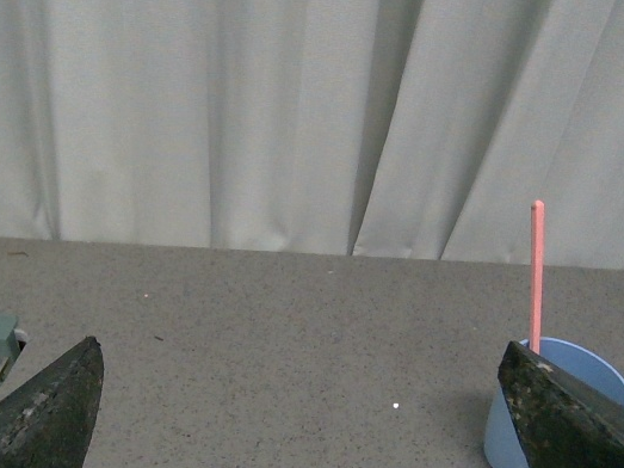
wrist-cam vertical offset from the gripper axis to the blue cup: 18.4 cm down
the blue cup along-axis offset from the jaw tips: 19.6 cm
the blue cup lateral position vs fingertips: 25.9 cm to the right
